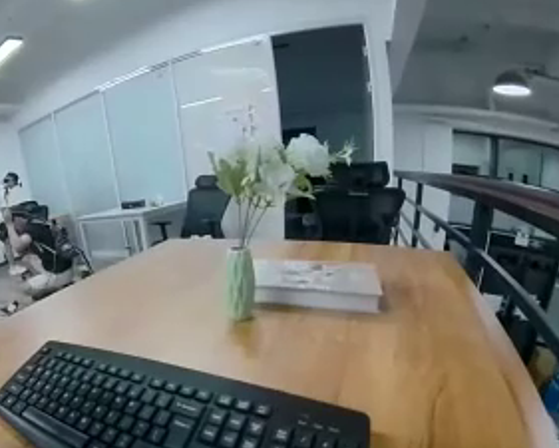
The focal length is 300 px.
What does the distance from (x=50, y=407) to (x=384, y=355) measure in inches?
17.95

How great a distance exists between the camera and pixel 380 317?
54.1cm

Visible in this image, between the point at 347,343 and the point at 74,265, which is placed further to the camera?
the point at 74,265

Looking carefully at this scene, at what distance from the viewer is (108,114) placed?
142.85 inches

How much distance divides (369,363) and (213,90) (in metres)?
3.426

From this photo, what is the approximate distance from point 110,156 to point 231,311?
400.2 cm

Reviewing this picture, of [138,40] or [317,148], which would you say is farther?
[138,40]

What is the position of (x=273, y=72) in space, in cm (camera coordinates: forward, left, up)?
(316.0, -1.6, 151.7)

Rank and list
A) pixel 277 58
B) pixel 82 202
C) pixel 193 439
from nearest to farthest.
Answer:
pixel 193 439 < pixel 277 58 < pixel 82 202

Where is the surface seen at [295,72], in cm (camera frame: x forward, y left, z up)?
(314.3, -22.5, 149.0)

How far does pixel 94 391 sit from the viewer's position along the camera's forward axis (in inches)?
9.98

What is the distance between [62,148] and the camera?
3.882 metres

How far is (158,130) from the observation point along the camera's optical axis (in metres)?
3.515

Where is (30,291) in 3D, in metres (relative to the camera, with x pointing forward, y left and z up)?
(2.158, 2.337, -0.536)

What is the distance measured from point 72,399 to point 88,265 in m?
2.834

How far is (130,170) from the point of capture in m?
3.677

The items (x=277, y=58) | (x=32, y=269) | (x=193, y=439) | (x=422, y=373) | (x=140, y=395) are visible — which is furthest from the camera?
(x=277, y=58)

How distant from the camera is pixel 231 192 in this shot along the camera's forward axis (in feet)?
1.500

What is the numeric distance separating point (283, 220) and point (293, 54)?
1658 millimetres

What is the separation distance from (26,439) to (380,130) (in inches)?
128.67

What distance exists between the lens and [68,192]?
3.960m

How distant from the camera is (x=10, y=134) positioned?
4036 mm

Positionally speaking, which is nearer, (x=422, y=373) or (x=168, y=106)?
(x=422, y=373)
